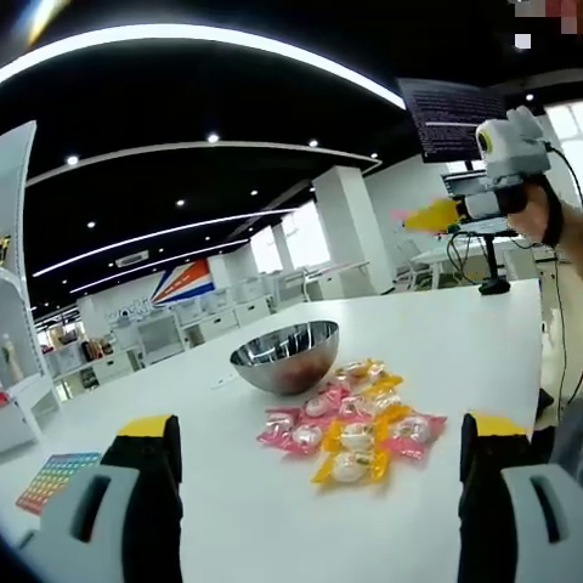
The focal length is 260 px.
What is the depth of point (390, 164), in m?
4.965
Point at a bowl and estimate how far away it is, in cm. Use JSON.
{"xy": [286, 361], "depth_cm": 35.4}
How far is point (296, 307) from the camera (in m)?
1.367
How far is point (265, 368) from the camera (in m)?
0.354
